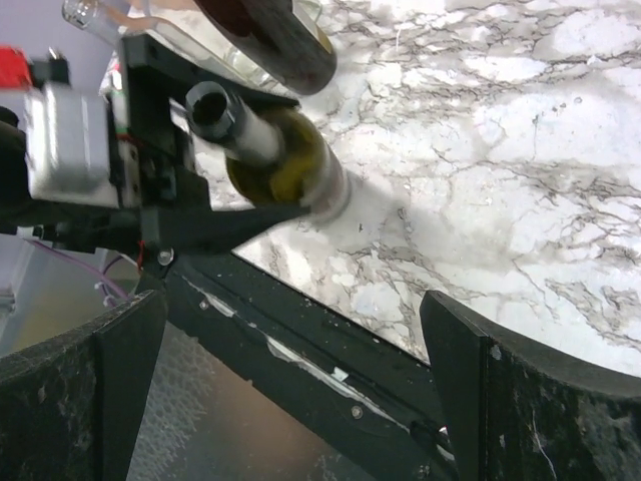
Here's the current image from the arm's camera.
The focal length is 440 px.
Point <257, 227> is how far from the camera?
Looking through the camera, point <257, 227> is about 30.3 centimeters away.
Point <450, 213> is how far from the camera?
Looking through the camera, point <450, 213> is about 42.6 centimeters away.
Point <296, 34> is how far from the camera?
Looking through the camera, point <296, 34> is about 44.2 centimeters away.
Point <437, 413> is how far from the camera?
Looking through the camera, point <437, 413> is about 40.4 centimeters away.
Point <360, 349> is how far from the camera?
Looking through the camera, point <360, 349> is about 45.1 centimeters away.
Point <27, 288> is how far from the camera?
Looking through the camera, point <27, 288> is about 77.9 centimeters away.
